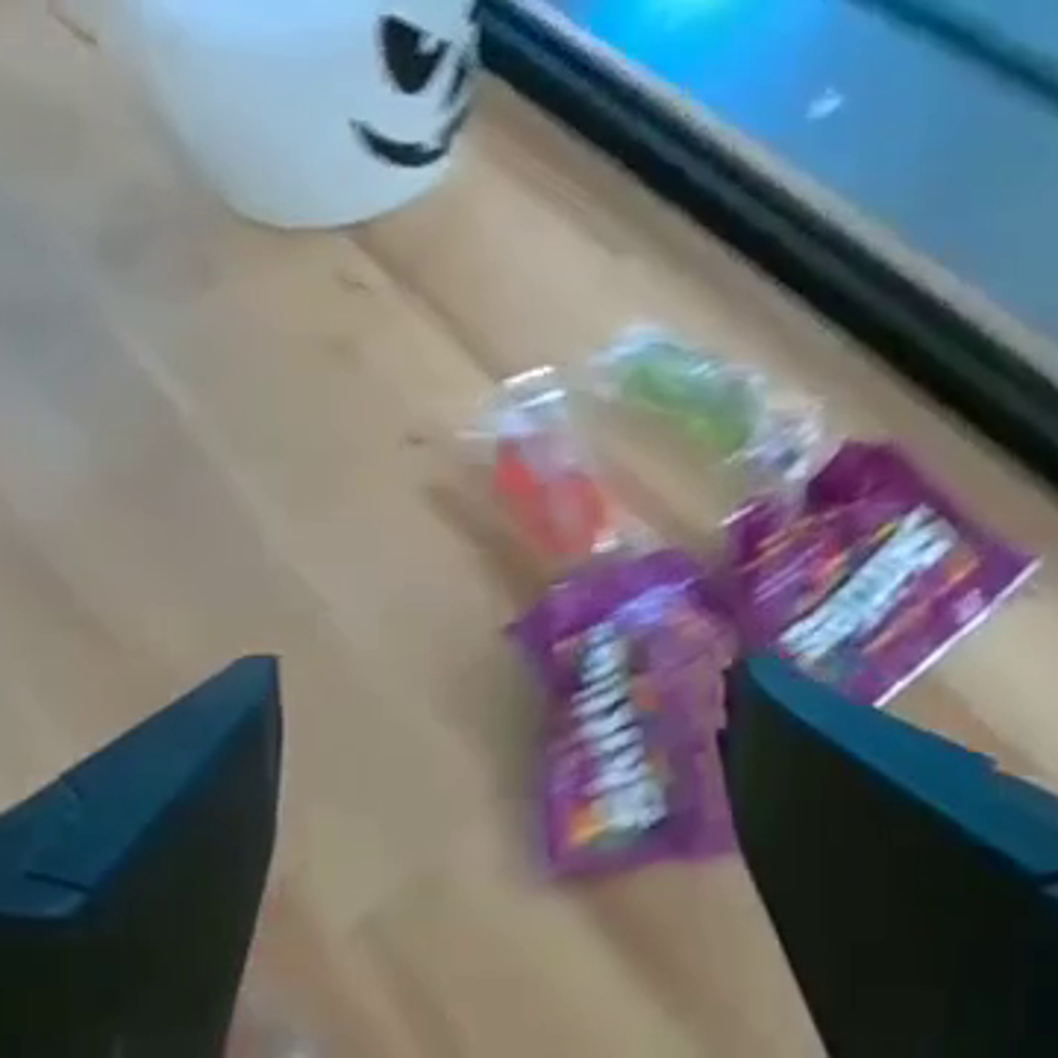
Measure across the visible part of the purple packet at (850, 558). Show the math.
Physical span ≈ 5.4 cm
Endpoints: (801, 504), (937, 654)
Apparent span = sqrt((937 - 801)^2 + (654 - 504)^2) = 202 px
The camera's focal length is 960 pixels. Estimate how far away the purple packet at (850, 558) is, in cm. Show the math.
Depth = focal length * physical span / apparent span = 960 * 5.4 / 202 = 25.7 cm
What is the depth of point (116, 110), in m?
0.402
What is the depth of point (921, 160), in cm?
150.7
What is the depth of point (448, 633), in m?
0.276
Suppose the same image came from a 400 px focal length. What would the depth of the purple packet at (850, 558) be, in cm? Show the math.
Depth = focal length * physical span / apparent span = 400 * 5.4 / 202 = 10.7 cm
